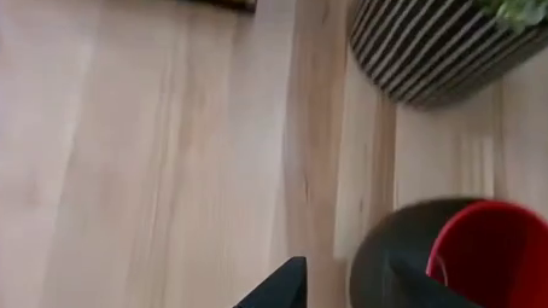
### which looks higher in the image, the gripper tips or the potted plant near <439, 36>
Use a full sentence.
In the image, the potted plant near <439, 36> appears higher than the gripper tips.

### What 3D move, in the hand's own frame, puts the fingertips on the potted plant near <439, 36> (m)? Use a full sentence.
Measured from the fingertips in the end effector's frame, the potted plant near <439, 36> lies 0.064 m to the right, 0.072 m up and 0.156 m forward.

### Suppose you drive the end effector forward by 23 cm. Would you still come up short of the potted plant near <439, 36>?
no

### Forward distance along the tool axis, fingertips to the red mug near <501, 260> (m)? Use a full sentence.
For the fingertips to be even with the red mug near <501, 260>, the arm must advance 0.111 m.

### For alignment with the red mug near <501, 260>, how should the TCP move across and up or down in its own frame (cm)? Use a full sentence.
To line the gripper up with the red mug near <501, 260> in its own frame, it should move 10.0 cm to the right and 5.3 cm down.

